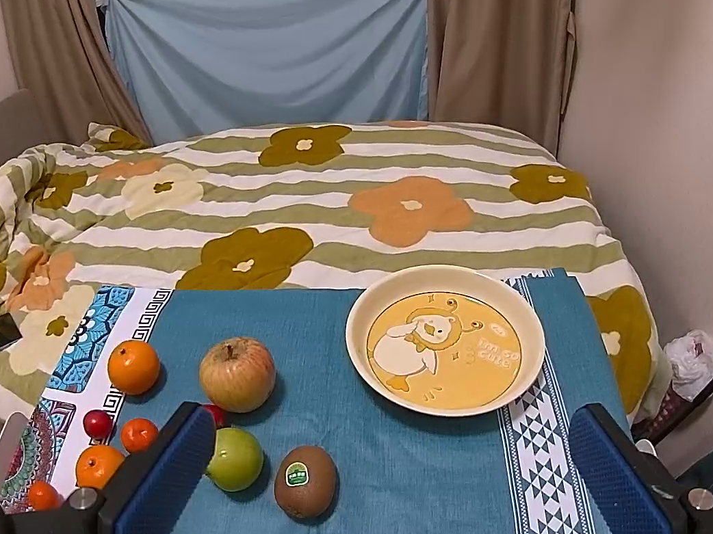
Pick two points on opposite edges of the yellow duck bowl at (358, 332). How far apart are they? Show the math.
Real size ≈ 20.0 cm
Edge pixels: (346, 341), (544, 341)
Size in pixels = 544 − 346 = 198 px
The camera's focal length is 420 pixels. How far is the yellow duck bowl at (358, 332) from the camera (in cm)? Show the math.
Depth = focal length × real size / size in pixels = 420 × 20.0 / 198 = 42.4 cm
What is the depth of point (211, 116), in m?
1.541
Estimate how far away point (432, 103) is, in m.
1.499
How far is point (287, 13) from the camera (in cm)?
130.3
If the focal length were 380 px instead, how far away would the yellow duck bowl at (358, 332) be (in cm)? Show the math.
Depth = focal length × real size / size in pixels = 380 × 20.0 / 198 = 38.4 cm
